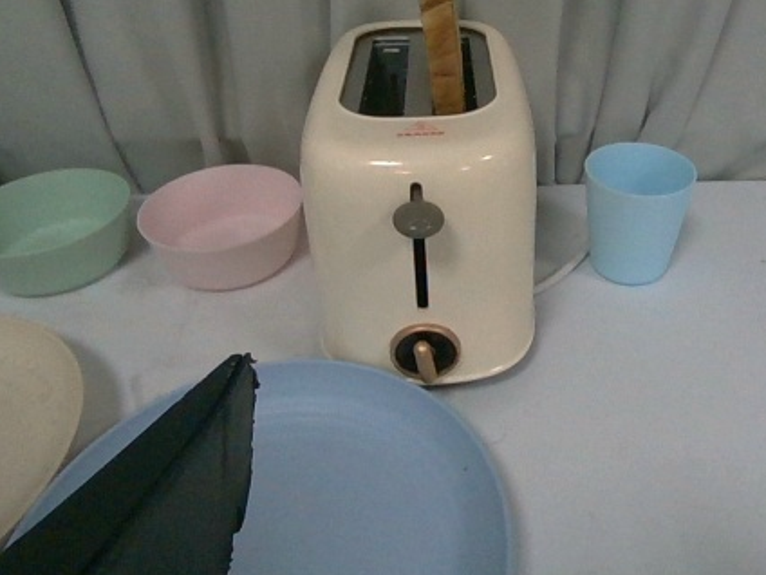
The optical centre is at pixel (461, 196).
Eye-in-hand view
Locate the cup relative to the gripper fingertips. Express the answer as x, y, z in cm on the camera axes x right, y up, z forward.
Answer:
(11.8, 2.2, 36.9)
